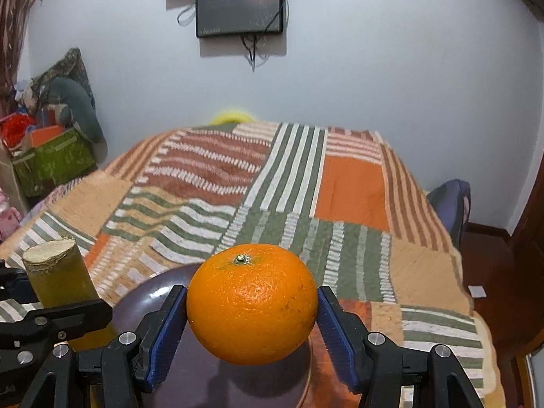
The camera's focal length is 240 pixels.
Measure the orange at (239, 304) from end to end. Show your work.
Physical span: about 5.9 cm
Endpoints: (186, 304), (317, 304)
Span in pixels = 317 - 186 = 131 px
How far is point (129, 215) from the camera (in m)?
0.33
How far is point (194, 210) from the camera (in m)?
0.34
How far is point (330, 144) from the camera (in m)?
0.46
